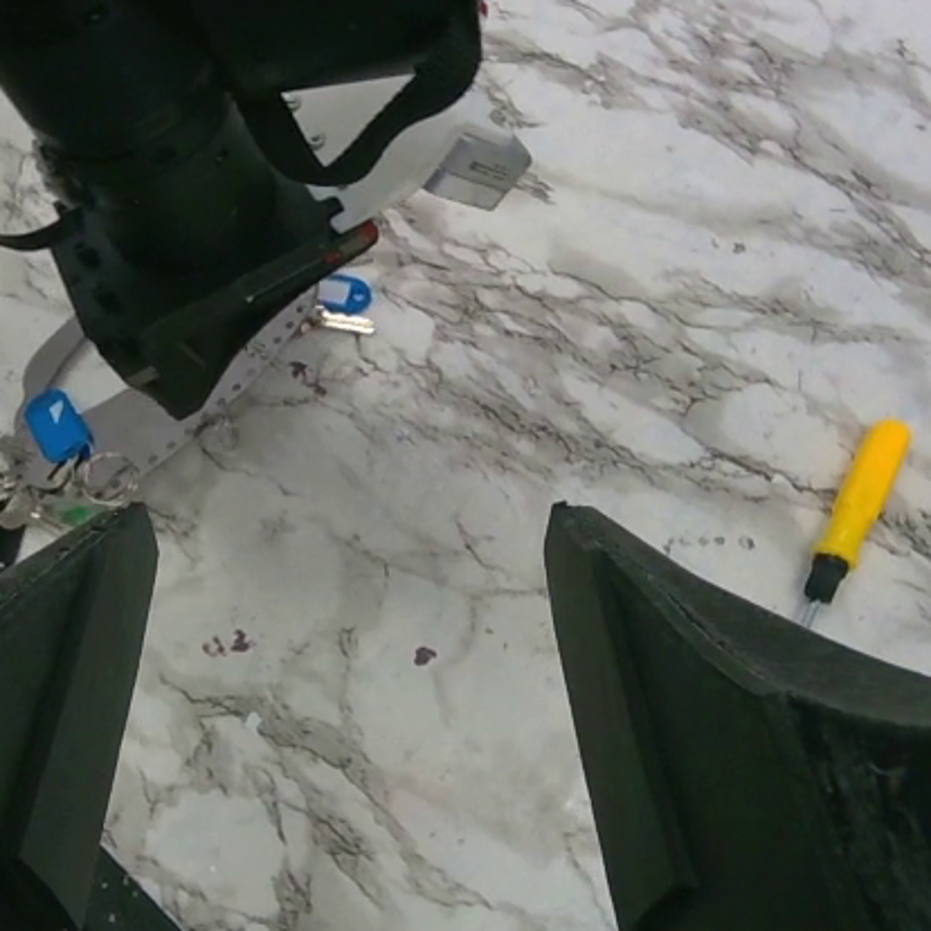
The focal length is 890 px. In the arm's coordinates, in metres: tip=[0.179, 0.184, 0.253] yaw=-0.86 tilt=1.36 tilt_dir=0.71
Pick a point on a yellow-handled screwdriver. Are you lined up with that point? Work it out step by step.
Yellow-handled screwdriver: pixel (857, 509)
Where the gripper would land if lowered straight down: (368, 738)
Gap right in the picture ≈ 0.217 m
Gap up in the picture ≈ 0.090 m
Picture right, in the arm's axes = (cos(yaw), sin(yaw)) = (cos(-0.86), sin(-0.86)) = (0.652, -0.758)
Picture up, in the arm's axes = (-sin(yaw), cos(yaw)) = (0.758, 0.652)
Move = gap right * picture right + gap up * picture up = 0.217 * (0.652, -0.758) + 0.090 * (0.758, 0.652) = (0.210, -0.106) m
New position = tip + move = (0.179, 0.184) + (0.210, -0.106) = (0.389, 0.078) m
Length of the move = sqrt(0.210^2 + (-0.106)^2) = 0.235 m
Lined up (within 0.02 m)? 0.235 >= 0.02, so no
